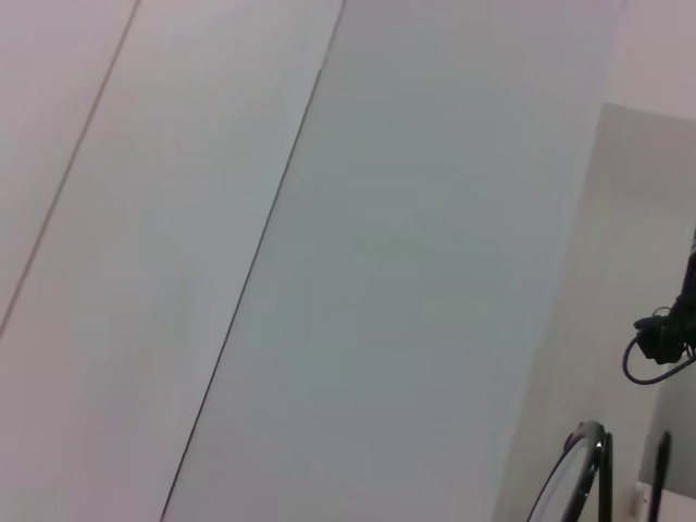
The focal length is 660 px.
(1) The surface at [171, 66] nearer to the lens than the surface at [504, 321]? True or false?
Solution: True
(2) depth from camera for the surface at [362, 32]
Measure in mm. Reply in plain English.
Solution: The z-distance from the camera to the surface at [362, 32] is 948 millimeters.
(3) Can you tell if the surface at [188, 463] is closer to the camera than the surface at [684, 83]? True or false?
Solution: True
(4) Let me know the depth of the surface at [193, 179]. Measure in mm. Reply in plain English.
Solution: The picture puts the surface at [193, 179] at a depth of 699 millimeters.
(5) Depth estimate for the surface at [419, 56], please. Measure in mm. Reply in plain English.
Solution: The surface at [419, 56] sits 929 millimeters from the camera.
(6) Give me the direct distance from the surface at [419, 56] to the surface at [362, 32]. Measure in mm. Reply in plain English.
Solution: As the crow flies, the surface at [419, 56] to the surface at [362, 32] is 90 millimeters.
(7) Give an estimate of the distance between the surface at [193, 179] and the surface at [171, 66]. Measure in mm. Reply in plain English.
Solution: The surface at [193, 179] and the surface at [171, 66] are 125 millimeters apart.
